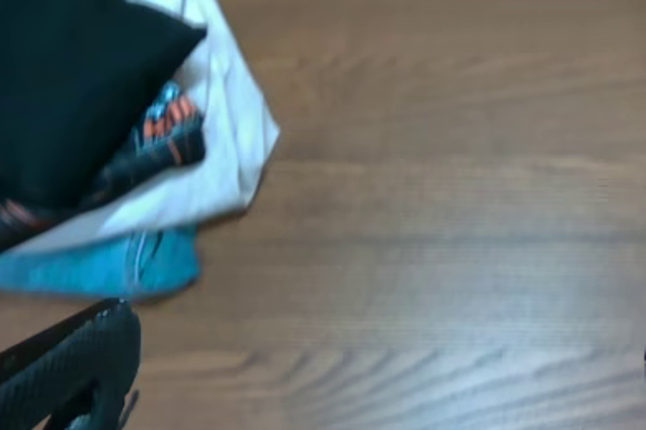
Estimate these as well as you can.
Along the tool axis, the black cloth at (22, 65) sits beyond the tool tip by 0.274m.
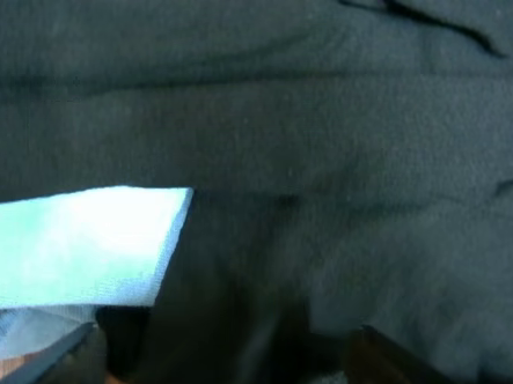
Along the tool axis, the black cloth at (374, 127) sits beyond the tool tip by 0.031m.
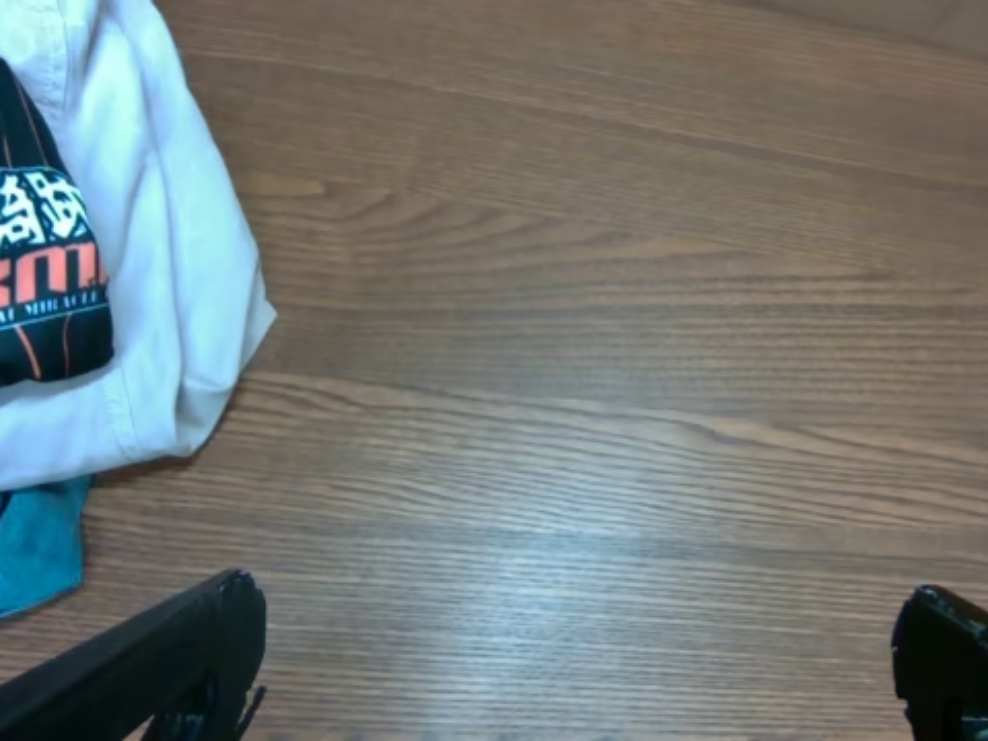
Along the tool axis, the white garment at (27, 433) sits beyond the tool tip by 0.146m.
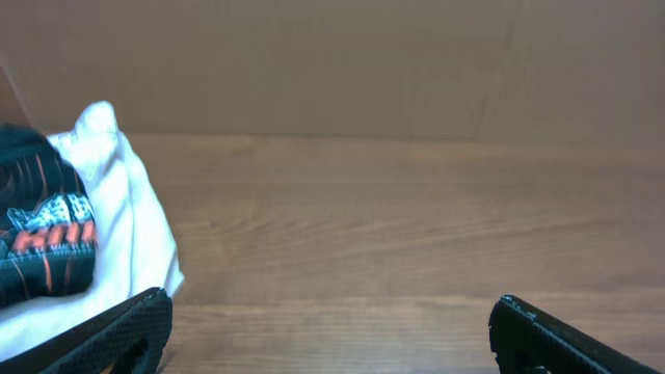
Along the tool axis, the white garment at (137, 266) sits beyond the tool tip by 0.156m.
